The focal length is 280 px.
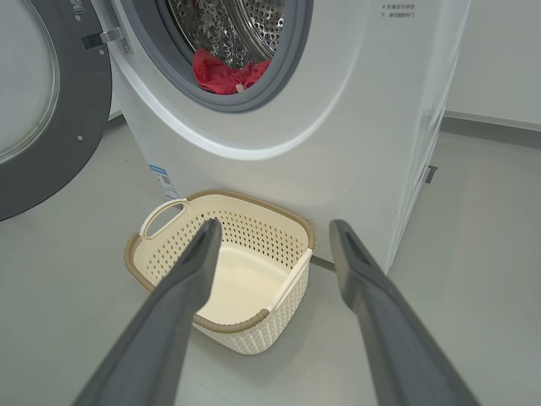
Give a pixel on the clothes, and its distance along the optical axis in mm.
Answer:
(222,76), 481 mm

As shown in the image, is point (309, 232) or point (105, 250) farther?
point (105, 250)

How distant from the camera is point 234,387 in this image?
1.281 ft

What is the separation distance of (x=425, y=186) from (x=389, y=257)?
34.6cm

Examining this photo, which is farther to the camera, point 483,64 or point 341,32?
point 483,64

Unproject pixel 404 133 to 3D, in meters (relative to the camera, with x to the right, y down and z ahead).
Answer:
(0.148, -0.076, 0.313)

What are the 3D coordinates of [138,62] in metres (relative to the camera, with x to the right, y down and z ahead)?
(-0.234, -0.248, 0.498)

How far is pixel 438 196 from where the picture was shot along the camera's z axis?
65.8 cm

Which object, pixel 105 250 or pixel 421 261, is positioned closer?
pixel 421 261

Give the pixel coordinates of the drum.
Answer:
(236,22)

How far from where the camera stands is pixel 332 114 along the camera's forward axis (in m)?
0.345

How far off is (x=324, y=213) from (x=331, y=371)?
0.238 meters

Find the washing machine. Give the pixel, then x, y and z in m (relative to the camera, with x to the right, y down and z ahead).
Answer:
(355,112), at (0.098, -0.104, 0.328)

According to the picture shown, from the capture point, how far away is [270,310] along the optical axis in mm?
335

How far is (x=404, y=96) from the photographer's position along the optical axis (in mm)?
293

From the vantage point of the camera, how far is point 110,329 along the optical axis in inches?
19.31

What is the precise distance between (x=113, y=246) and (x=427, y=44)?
718 mm

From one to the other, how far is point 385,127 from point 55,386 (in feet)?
2.058

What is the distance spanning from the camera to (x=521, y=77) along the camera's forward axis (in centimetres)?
65.8

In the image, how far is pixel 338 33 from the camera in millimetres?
306
